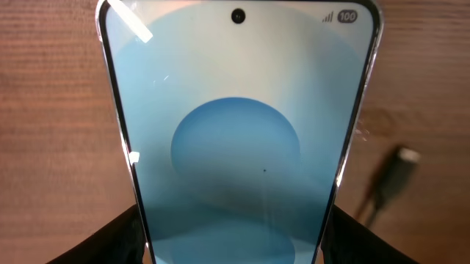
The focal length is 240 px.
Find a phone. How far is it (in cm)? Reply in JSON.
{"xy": [239, 73], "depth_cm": 7.0}
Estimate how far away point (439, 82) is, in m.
0.113
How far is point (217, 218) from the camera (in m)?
0.091
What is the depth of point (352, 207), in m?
0.149
